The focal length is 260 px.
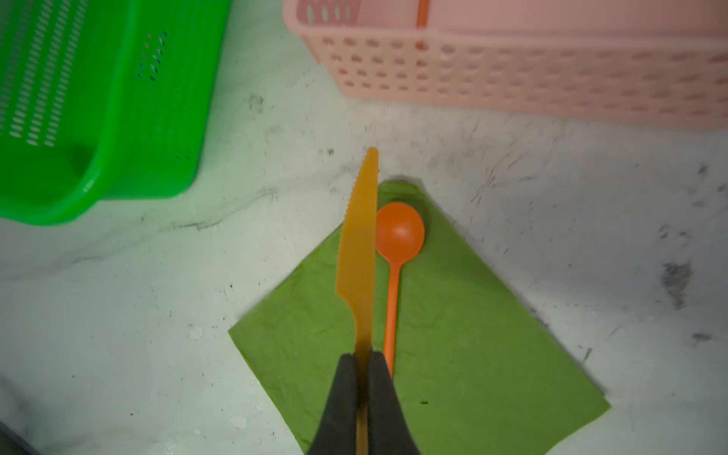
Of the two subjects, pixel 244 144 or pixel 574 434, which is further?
pixel 244 144

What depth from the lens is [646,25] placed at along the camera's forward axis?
0.181 metres

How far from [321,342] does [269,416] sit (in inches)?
3.06

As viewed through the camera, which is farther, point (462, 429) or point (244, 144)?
point (244, 144)

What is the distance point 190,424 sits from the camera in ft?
0.771

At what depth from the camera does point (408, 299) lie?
0.198 metres

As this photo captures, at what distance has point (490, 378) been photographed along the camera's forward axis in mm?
178

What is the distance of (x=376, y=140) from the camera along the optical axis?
0.223m

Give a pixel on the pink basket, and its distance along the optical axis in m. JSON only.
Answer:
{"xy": [512, 71], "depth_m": 0.150}

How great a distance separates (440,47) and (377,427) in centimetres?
16.5

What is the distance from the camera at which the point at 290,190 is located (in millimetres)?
237

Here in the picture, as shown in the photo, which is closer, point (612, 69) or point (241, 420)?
point (612, 69)

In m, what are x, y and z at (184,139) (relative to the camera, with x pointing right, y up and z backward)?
(-0.163, 0.070, -0.237)

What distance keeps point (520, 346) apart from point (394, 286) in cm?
9.3

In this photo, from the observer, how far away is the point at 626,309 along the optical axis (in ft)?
0.553

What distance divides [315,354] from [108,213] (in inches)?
11.18

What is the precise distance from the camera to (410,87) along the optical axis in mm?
192

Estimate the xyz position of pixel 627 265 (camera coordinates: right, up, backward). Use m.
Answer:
(0.179, -0.029, -0.171)
